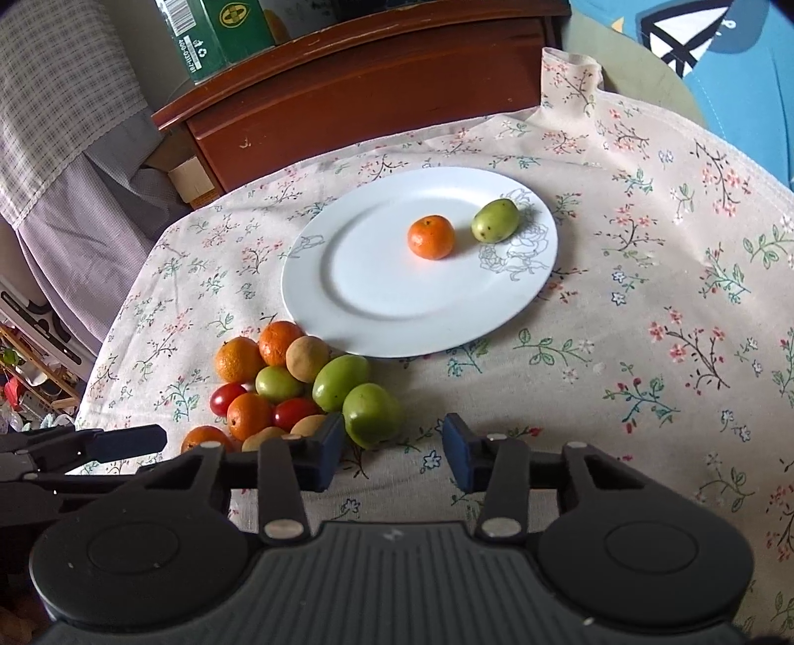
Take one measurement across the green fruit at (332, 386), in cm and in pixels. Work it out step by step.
True span ≈ 3.4 cm
Endpoints: (317, 404), (360, 356)
Span in pixels = sqrt((360 - 317)^2 + (404 - 356)^2) = 64 px
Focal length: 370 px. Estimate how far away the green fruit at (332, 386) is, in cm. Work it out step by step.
Depth = focal length * true span / span in pixels = 370 * 3.4 / 64 = 19.7 cm
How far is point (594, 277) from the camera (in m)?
0.205
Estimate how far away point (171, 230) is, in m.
0.431
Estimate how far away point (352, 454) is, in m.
0.184
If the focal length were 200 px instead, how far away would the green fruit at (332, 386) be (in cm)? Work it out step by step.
Depth = focal length * true span / span in pixels = 200 * 3.4 / 64 = 10.6 cm
